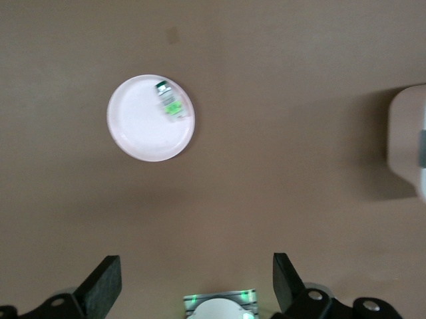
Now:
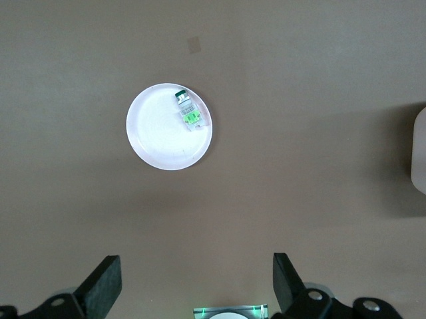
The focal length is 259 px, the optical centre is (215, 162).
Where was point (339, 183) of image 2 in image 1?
[320, 169]
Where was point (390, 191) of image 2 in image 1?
[369, 175]
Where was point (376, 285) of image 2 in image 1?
[358, 265]
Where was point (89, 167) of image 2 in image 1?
[73, 161]
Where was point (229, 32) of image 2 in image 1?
[207, 21]
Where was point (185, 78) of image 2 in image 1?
[165, 69]
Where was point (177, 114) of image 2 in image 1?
[158, 105]
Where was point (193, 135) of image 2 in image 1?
[175, 126]
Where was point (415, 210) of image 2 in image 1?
[393, 192]
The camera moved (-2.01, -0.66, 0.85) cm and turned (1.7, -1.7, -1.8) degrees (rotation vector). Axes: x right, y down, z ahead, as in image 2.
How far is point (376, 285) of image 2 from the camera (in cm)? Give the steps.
Match in image 1: (358, 265)
Lens distortion: small
With the camera's turn undone = (358, 265) rotated by (-1.7, 1.7, 1.8) degrees = (367, 281)
Shift in x = 367 - 376 = -9 px, too small to triangulate
Estimated depth ≈ 63.0 cm
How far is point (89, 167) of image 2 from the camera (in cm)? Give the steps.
Match in image 1: (73, 161)
Lens distortion: small
With the camera's turn undone = (73, 161) rotated by (-1.7, 1.7, 1.8) degrees = (83, 164)
Shift in x = 83 - 89 = -6 px, too small to triangulate
Estimated depth ≈ 59.5 cm
